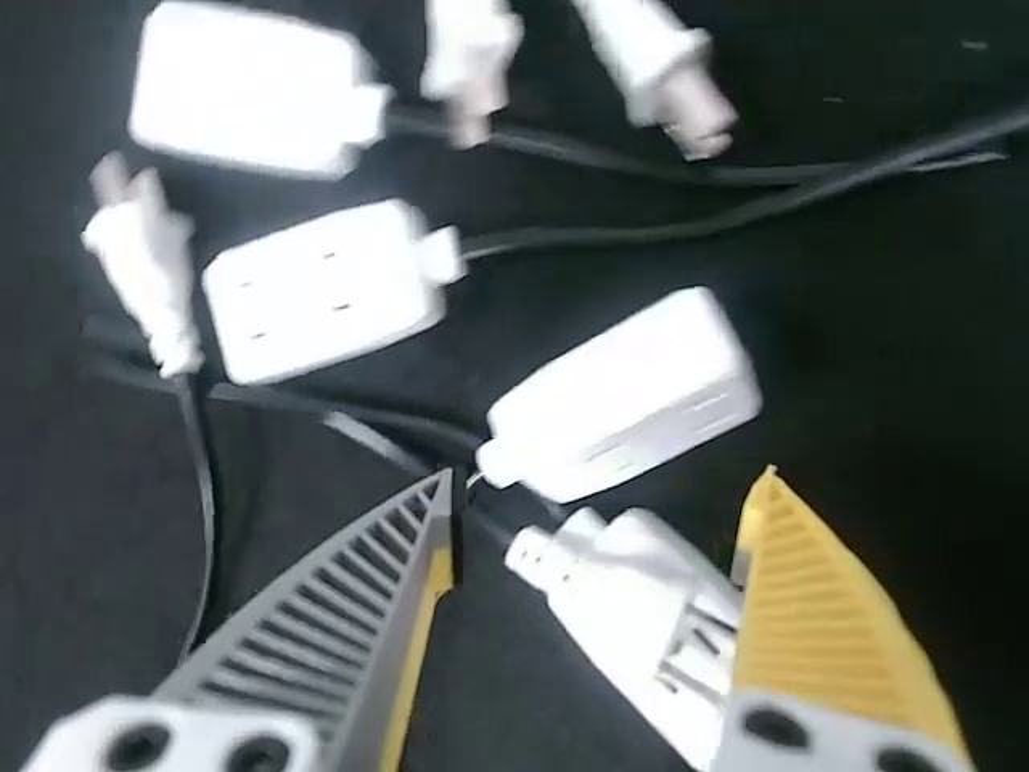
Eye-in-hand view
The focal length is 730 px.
### Can you estimate how wide the white rectangular socket block at (327, 290) actually is? Reply in plain English.
Width-wise, the white rectangular socket block at (327, 290) comes in at 3.2 centimetres.

### Q: distance between the white rectangular socket block at (327, 290) and the plug at (137, 237)? Reply in plain English.
The distance separating the white rectangular socket block at (327, 290) and the plug at (137, 237) is roughly 4.9 centimetres.

### How far does the camera sit from the plug at (137, 237)? Reply in plain English.
In camera coordinates, the plug at (137, 237) has a depth of 17.3 centimetres.

